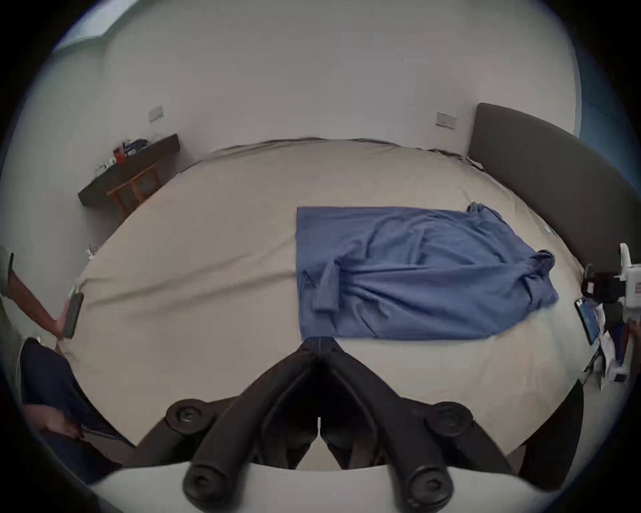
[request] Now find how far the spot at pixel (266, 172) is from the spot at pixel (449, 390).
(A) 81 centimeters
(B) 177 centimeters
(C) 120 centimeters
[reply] A
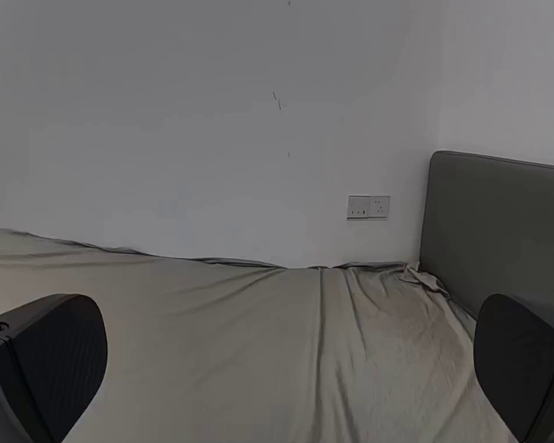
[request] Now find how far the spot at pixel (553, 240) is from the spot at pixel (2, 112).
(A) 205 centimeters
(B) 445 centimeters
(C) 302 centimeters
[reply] A
